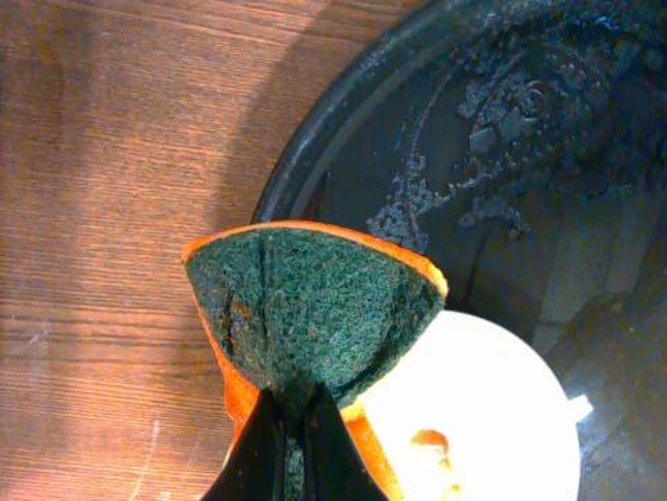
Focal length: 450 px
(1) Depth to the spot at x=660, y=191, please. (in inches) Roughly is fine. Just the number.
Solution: 10
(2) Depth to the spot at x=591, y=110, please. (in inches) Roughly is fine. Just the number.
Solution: 9
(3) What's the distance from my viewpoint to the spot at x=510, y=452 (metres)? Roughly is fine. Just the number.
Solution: 0.25
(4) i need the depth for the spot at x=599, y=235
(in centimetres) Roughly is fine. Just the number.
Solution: 24
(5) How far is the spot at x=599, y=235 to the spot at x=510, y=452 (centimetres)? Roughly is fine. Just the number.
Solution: 12
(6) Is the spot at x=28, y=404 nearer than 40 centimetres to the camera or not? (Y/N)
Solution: Y
